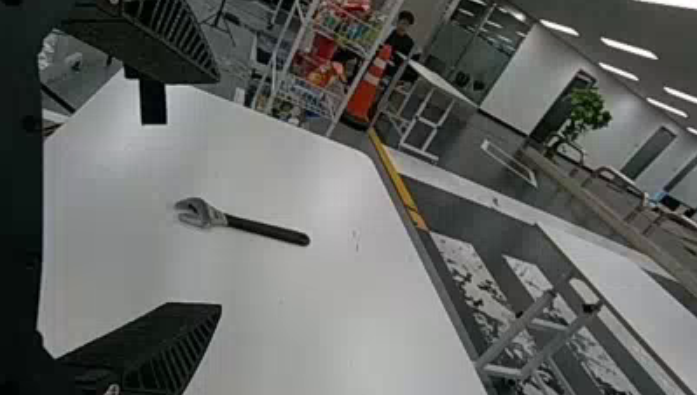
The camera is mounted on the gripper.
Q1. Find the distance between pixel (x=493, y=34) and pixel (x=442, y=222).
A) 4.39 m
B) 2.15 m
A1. A

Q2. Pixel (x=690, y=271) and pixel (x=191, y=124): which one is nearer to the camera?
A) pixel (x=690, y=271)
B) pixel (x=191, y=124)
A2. B

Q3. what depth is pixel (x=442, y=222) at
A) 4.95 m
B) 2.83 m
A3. B

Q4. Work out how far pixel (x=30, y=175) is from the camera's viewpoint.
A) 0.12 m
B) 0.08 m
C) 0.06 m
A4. B

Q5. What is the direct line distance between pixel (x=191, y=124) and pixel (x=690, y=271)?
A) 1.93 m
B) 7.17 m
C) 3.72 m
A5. B

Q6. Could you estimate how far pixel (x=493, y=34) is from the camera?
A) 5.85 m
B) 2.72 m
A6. A

